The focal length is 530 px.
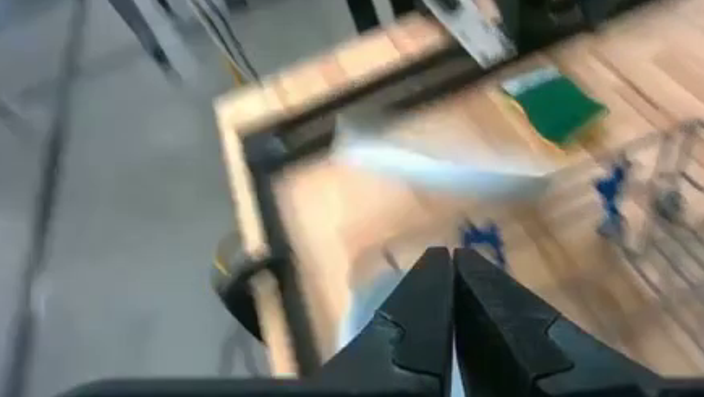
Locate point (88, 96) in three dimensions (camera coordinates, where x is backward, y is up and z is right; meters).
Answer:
(-2.520, 0.474, -1.209)

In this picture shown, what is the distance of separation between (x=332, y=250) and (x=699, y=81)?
42.1 cm

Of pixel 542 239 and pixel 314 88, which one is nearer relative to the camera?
pixel 542 239

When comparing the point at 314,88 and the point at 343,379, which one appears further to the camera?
the point at 314,88

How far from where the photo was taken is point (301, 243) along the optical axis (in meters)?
0.545

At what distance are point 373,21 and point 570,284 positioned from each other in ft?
4.275

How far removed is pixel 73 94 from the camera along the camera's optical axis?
255.9 cm

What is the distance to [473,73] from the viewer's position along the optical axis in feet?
1.988

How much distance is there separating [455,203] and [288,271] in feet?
0.577

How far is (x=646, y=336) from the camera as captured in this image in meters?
0.385

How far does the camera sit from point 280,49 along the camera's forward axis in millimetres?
2213

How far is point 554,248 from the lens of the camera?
45.2cm

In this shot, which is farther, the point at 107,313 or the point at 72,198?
the point at 72,198

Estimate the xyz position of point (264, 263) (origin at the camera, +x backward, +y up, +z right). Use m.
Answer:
(-0.513, -0.061, -0.082)

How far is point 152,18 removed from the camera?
2830mm

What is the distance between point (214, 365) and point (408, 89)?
1.109 metres

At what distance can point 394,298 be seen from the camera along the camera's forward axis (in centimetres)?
8.0

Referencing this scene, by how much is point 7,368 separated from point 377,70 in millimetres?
1627

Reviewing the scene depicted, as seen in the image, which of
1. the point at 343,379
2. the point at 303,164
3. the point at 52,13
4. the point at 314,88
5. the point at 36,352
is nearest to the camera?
the point at 343,379

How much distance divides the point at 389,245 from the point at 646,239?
0.231 m

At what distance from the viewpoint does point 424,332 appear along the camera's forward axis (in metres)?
0.068

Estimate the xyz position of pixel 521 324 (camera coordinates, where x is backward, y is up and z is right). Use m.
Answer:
(-0.069, -0.017, 0.023)

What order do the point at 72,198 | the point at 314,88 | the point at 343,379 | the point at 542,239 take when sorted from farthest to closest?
the point at 72,198
the point at 314,88
the point at 542,239
the point at 343,379
